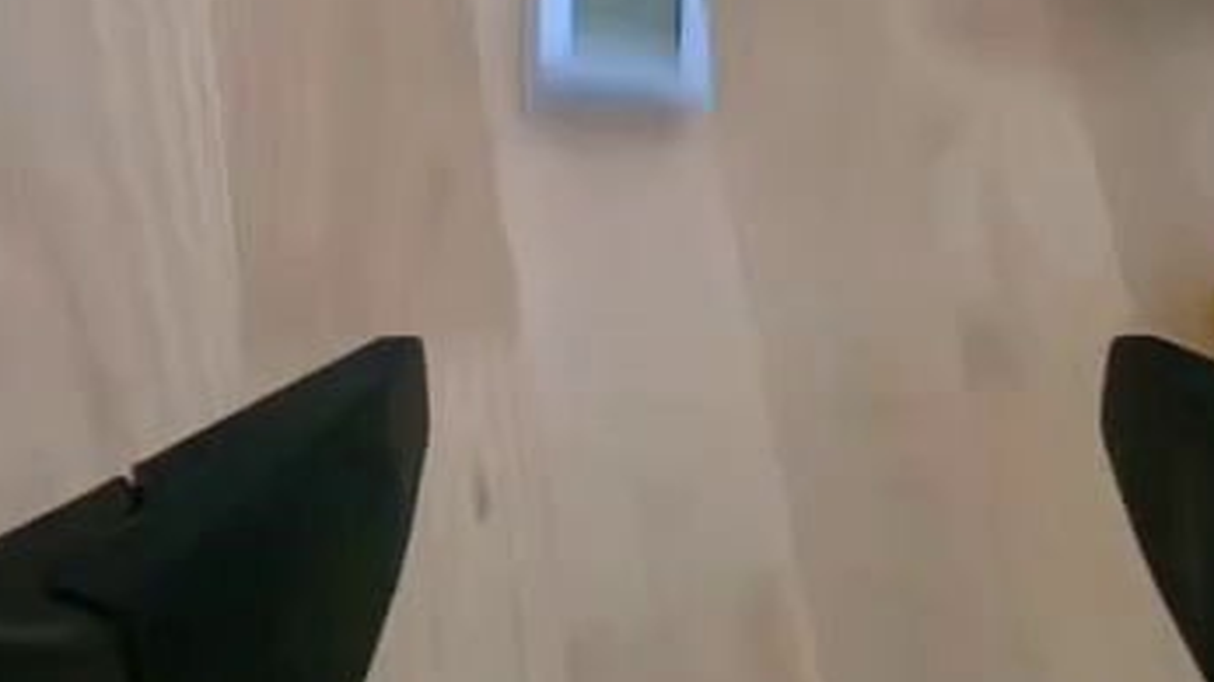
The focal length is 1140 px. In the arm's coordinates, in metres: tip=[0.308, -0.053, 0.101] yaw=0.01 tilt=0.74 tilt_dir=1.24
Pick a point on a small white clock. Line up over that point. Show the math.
Small white clock: at (620, 8)
Where the gripper would land: (536, 471)
Offset right in the picture ≈ 0.009 m
Offset up in the picture ≈ 0.085 m
Picture right, in the arm's axes = (cos(yaw), sin(yaw)) = (cos(0.01), sin(0.01)) = (1.000, 0.010)
Picture up, in the arm's axes = (-sin(yaw), cos(yaw)) = (-0.010, 1.000)
Move = offset right × picture right + offset up × picture up = 0.009 × (1.000, 0.010) + 0.085 × (-0.010, 1.000) = (0.008, 0.085) m
Goal = tip + move = (0.308, -0.053) + (0.008, 0.085) = (0.316, 0.032) m
Length of the move = √(0.008² + 0.085²) = 0.085 m
Lined up already (within 0.02 m)? 0.085 ≥ 0.02, so no
